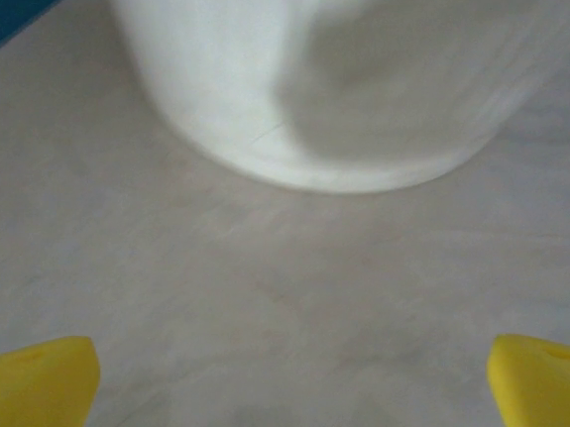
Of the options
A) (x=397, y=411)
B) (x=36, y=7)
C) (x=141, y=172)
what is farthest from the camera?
(x=36, y=7)

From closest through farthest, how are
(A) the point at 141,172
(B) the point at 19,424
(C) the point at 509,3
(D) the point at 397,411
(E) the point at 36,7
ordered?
1. (B) the point at 19,424
2. (C) the point at 509,3
3. (D) the point at 397,411
4. (A) the point at 141,172
5. (E) the point at 36,7

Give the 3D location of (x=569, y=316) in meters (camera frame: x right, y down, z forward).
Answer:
(0.118, 0.043, 0.158)

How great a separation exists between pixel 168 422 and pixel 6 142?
0.15 m

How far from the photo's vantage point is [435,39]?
4.06 inches

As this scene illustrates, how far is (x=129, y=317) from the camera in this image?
0.14 m

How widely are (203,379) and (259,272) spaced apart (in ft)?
0.14

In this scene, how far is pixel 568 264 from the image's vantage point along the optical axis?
17.1 cm

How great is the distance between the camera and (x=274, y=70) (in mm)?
118

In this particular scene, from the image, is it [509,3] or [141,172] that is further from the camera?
[141,172]

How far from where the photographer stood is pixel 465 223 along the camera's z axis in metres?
0.18

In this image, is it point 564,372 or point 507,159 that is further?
point 507,159

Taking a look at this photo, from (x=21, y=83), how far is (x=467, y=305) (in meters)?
0.24

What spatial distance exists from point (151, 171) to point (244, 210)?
47mm

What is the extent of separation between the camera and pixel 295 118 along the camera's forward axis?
5.35 inches

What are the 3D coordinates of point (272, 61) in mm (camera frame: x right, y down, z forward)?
(-4, -45, 116)

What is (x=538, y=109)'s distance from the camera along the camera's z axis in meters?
0.22

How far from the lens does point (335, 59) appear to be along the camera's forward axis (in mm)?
110

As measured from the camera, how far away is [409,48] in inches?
4.15

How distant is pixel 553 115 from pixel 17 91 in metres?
0.29

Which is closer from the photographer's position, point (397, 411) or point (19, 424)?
point (19, 424)

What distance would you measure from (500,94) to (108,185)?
0.16m

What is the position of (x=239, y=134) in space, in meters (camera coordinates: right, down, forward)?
(-0.018, -0.032, 0.155)
